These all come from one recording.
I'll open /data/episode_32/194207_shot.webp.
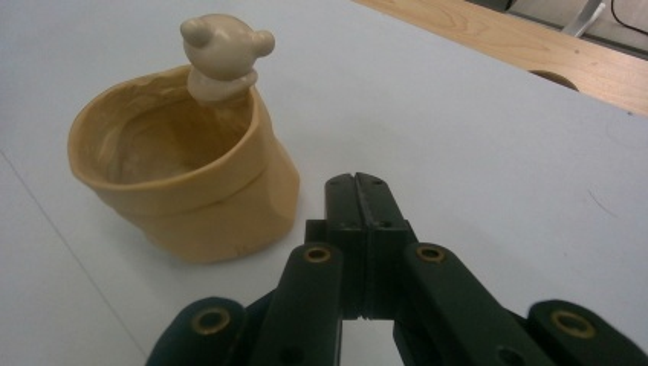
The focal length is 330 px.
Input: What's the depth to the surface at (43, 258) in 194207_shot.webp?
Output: I'd say 187 mm.
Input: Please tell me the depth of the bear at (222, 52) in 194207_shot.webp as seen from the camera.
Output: Roughly 123 mm from the viewpoint.
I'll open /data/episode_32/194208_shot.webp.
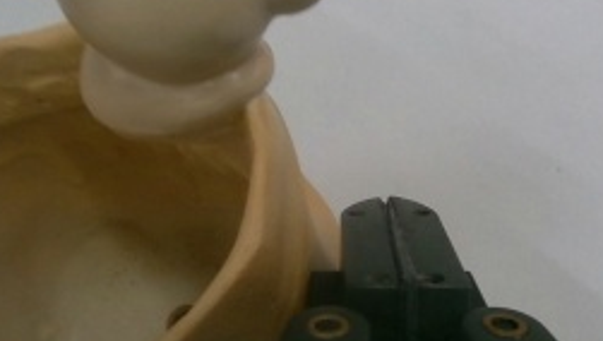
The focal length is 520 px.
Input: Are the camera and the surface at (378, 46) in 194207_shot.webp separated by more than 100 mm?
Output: Yes
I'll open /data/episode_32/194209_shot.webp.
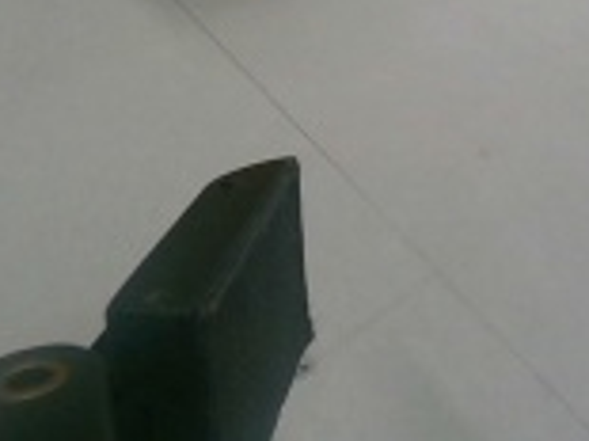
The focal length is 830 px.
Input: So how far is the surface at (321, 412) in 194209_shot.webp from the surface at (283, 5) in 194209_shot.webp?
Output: Estimated: 133 mm.
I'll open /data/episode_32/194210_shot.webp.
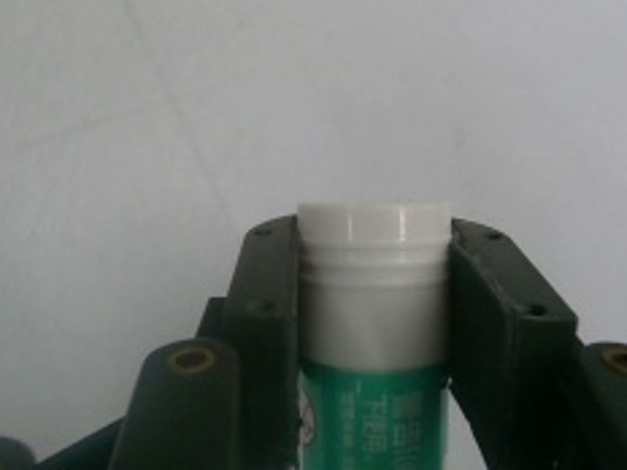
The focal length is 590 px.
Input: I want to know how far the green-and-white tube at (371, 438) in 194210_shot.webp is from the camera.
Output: Depth: 91 mm.
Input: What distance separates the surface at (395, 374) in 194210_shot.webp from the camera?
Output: Estimated at 90 mm.
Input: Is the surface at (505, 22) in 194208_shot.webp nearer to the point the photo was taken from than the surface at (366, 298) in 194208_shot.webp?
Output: No
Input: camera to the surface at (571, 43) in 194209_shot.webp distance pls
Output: Looks like 235 mm.
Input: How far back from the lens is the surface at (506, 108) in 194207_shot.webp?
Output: 229 mm.
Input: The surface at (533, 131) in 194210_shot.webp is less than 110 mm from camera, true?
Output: No
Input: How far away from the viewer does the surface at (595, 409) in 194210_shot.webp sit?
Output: 64 mm or so.
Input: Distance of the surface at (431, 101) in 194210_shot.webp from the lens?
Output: The camera is 206 mm from the surface at (431, 101) in 194210_shot.webp.
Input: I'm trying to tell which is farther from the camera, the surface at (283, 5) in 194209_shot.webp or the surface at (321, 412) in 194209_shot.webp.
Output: Farther: the surface at (283, 5) in 194209_shot.webp
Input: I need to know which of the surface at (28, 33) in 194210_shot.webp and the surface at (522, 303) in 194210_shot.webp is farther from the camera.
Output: The surface at (28, 33) in 194210_shot.webp, I'd say.
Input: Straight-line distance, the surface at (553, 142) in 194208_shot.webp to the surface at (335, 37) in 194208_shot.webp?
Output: ~84 mm
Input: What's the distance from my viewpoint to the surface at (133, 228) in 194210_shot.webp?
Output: Around 171 mm.
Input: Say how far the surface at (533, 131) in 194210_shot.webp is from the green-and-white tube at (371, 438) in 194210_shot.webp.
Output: ~156 mm
